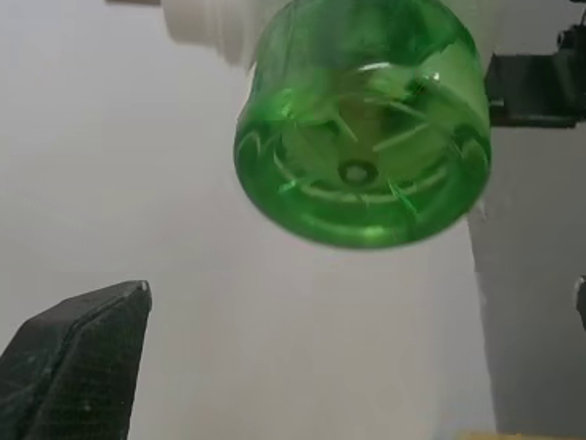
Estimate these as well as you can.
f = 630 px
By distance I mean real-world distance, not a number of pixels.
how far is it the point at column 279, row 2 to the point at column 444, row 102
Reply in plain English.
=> approx 0.037 meters
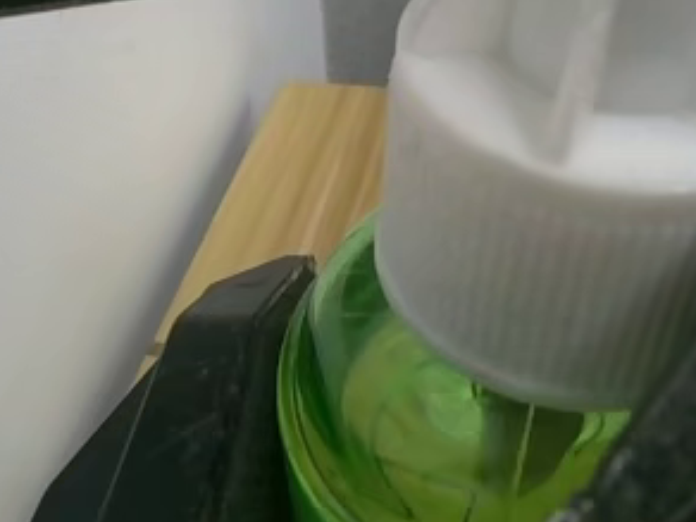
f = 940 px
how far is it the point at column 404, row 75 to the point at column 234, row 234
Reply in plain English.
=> approx 0.409 meters
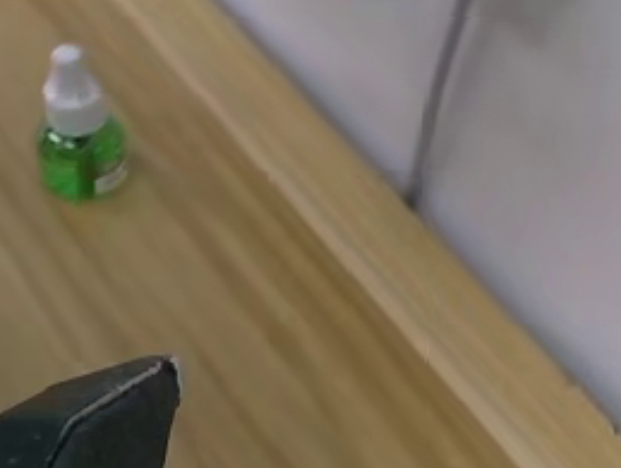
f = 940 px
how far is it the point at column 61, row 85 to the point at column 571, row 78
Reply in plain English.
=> approx 0.230 meters
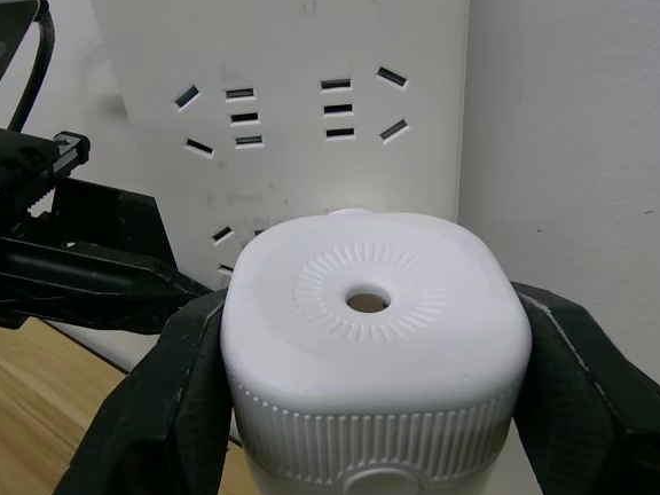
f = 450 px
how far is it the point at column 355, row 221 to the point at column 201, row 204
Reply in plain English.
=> approx 0.046 meters
